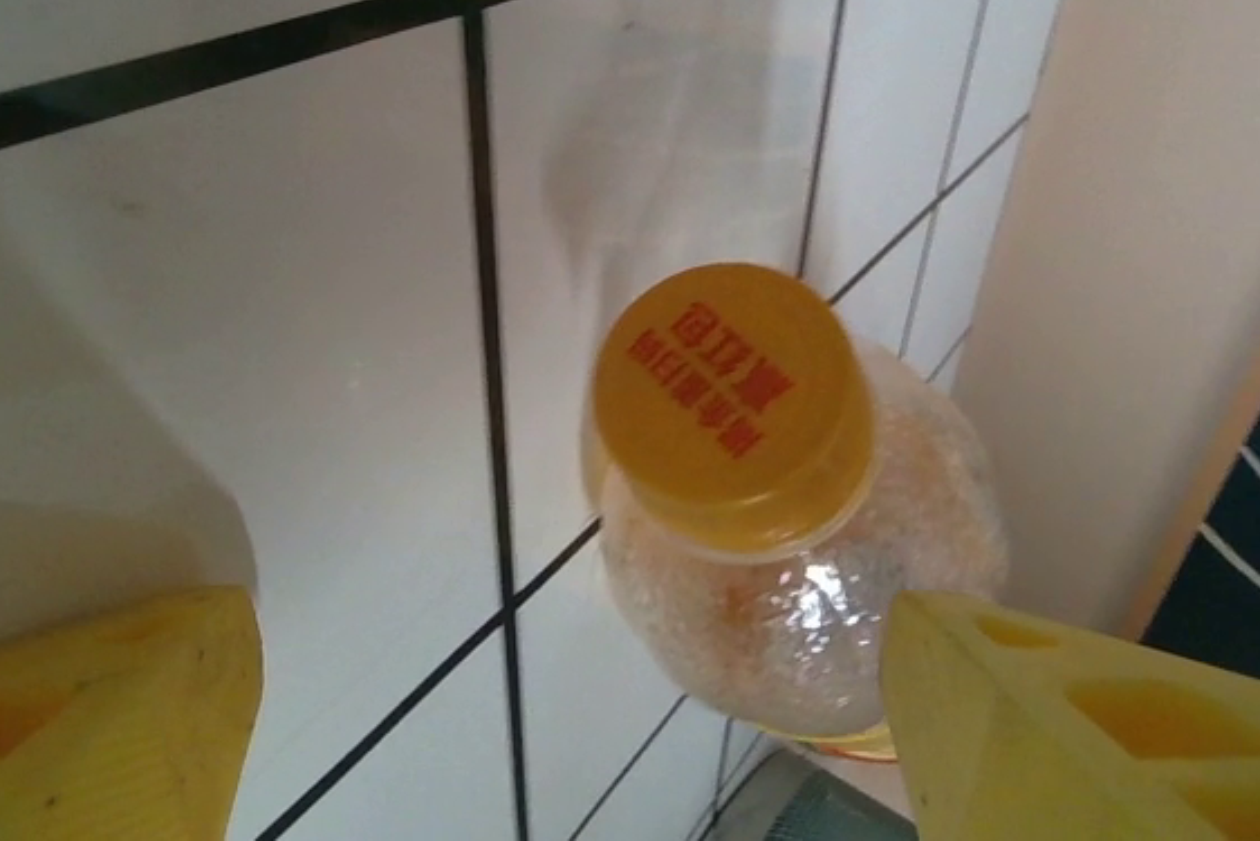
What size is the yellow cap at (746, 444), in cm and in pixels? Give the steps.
Real size ≈ 3.3 cm
Edges: (678, 274), (786, 542)
Apparent size = √((786 - 678)² + (542 - 274)²) = 289 px
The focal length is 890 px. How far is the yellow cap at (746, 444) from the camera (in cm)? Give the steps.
Distance = focal length × real size / apparent size = 890 × 3.3 / 289 = 10.2 cm
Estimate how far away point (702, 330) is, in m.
0.101
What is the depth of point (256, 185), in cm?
8.3
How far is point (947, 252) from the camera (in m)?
0.311
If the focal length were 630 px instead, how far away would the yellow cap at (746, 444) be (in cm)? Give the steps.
Distance = focal length × real size / apparent size = 630 × 3.3 / 289 = 7.2 cm
